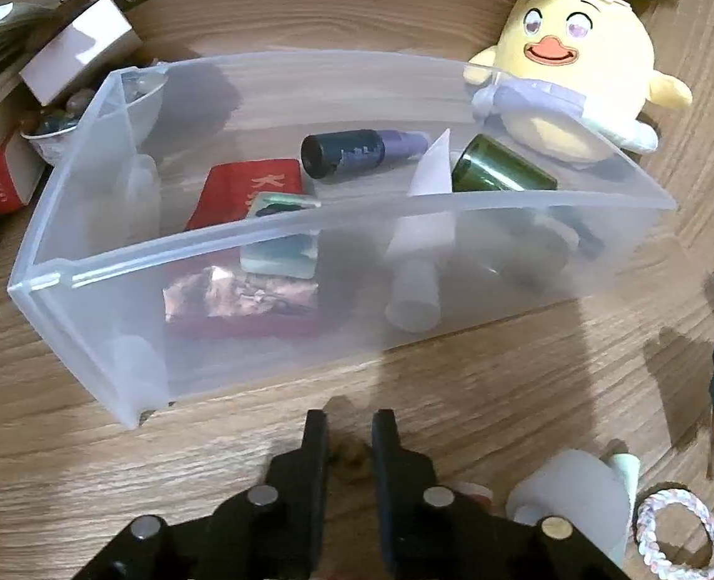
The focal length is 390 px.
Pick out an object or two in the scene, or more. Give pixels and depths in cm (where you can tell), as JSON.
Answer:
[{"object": "yellow chick plush", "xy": [582, 65], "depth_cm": 22.4}, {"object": "clear plastic bin", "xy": [114, 322]}, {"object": "braided bracelet", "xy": [677, 536]}, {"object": "green cylinder", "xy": [501, 173], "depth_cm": 19.0}, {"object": "dark bottle", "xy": [346, 152], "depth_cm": 20.7}, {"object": "white tape roll", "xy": [570, 503], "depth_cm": 8.3}]

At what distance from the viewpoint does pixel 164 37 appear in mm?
223

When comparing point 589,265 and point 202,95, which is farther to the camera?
point 202,95

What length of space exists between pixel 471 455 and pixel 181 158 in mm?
220

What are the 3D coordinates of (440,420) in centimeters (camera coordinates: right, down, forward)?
(3.1, 4.8, 13.5)

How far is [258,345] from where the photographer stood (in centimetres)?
11.6

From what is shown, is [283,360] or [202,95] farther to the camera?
[202,95]

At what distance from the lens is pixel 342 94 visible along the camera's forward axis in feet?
0.705

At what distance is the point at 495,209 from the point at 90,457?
15.7 cm

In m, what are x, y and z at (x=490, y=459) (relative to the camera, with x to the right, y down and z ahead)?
(0.050, 0.061, 0.126)

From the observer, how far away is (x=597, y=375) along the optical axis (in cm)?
15.8

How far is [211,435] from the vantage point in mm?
120

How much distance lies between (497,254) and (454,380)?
0.054 meters

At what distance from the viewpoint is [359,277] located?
0.348 ft

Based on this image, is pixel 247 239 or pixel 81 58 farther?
pixel 81 58

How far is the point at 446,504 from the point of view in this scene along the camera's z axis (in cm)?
6.8

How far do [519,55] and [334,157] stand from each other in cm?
20.7

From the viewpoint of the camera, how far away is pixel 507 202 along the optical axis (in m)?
0.103
